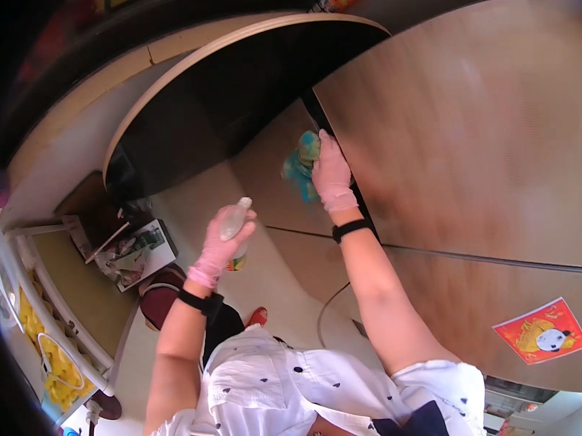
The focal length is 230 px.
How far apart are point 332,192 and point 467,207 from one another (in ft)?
0.826

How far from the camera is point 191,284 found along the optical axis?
1.150ft

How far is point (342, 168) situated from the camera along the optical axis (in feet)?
1.440

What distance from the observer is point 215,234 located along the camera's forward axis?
0.386 metres

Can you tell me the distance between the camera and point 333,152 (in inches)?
17.06

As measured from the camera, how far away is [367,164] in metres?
0.406

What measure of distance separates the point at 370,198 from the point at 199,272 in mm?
364

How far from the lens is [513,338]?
0.823 ft

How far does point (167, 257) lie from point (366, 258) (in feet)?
2.264

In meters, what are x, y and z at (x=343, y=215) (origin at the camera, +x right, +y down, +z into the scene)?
(0.101, -0.006, 0.423)

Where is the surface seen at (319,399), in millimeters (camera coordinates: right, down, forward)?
(24, 209, 196)

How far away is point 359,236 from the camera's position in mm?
394

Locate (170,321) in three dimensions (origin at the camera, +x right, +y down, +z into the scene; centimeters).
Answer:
(-21.7, 17.5, 32.1)

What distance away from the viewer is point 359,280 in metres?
0.370

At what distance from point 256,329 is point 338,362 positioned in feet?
1.016

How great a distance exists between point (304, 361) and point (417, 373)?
6.12 inches

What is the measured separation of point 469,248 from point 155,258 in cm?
91.9

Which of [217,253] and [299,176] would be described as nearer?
[217,253]

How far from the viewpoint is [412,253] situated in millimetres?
428
